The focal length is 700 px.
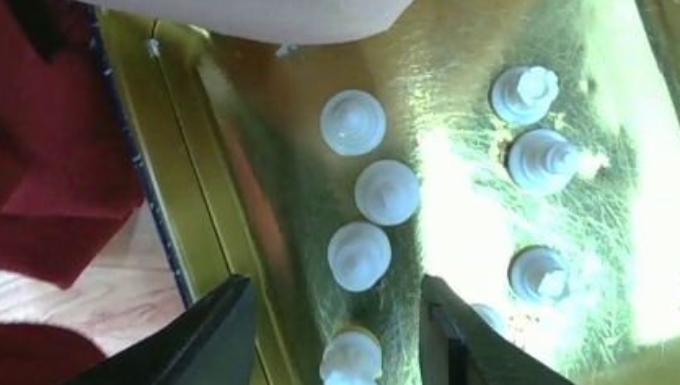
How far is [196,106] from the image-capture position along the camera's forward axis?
0.224 m

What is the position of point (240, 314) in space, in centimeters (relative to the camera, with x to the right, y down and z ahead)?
(-1.8, 2.2, 12.6)

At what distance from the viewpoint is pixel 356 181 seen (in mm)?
220

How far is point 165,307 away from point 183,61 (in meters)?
0.079

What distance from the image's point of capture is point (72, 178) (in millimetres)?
183

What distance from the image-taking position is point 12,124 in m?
0.166

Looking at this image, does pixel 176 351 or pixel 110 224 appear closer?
pixel 176 351

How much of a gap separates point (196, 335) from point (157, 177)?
83 mm

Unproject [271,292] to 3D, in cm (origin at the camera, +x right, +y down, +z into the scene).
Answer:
(-2.1, 3.2, 22.2)

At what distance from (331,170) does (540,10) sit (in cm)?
8.2

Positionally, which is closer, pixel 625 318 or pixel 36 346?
pixel 36 346

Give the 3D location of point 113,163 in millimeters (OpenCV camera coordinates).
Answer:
(-60, -8, 189)

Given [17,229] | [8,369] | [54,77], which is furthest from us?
[17,229]

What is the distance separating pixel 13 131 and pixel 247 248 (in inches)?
3.15

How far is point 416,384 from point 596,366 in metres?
0.057

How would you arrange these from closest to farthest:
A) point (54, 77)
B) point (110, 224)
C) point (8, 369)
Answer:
point (8, 369)
point (54, 77)
point (110, 224)

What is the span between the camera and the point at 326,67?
0.221m

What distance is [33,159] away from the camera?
173 millimetres

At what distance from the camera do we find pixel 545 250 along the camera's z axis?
0.694 feet

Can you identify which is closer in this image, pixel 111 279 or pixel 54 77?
pixel 54 77

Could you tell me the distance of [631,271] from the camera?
215 millimetres

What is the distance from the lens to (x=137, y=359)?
0.317 ft

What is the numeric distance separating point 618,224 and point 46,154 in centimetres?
16.5
